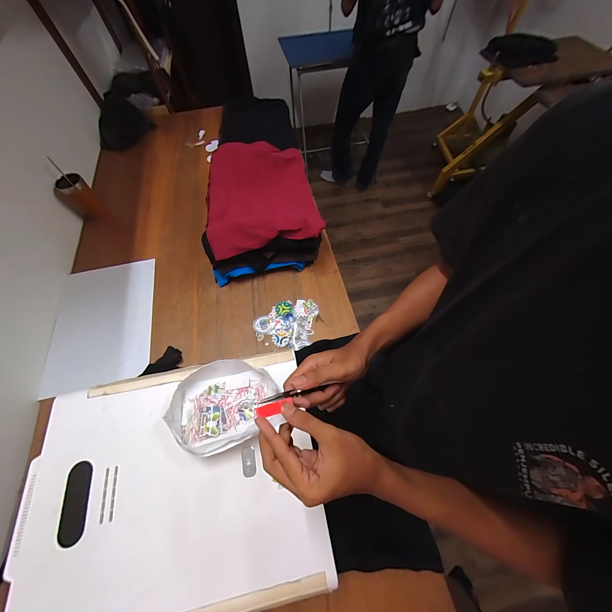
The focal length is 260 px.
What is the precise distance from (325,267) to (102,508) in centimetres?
77.1

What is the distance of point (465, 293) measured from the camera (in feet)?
1.01

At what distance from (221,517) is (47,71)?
5.297ft

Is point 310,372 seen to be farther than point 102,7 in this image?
No

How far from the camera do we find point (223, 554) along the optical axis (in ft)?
1.39

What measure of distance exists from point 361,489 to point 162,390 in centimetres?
44.2

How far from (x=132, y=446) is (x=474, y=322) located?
2.009 ft

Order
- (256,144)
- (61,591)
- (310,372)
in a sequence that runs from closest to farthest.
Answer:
(310,372) → (61,591) → (256,144)

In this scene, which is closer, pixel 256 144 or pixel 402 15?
pixel 256 144

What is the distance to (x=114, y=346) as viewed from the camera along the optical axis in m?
0.87

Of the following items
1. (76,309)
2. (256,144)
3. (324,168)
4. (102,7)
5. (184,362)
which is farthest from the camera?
(324,168)

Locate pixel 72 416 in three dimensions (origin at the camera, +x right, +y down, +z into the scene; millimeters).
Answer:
(-458, 218, 509)

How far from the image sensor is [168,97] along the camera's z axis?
4.205ft

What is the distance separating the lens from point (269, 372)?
1.842ft

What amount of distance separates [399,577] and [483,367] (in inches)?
20.80

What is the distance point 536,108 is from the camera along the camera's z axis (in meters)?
1.75

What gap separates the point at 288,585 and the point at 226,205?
34.63 inches

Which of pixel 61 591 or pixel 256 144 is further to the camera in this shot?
pixel 256 144

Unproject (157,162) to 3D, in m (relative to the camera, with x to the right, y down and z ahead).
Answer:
(-0.641, -0.621, 1.121)

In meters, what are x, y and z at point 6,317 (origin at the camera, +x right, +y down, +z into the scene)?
(-0.859, 0.033, 0.743)

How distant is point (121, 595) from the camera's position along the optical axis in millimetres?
399

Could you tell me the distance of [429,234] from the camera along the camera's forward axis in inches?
77.33

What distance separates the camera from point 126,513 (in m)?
0.45
